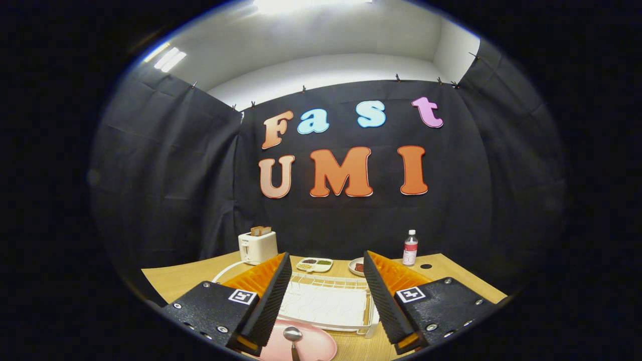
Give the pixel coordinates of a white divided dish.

column 315, row 264

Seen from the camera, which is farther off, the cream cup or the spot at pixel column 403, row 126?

Can't see any cream cup

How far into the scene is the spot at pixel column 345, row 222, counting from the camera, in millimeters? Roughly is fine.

832

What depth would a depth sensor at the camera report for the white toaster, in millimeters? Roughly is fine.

612

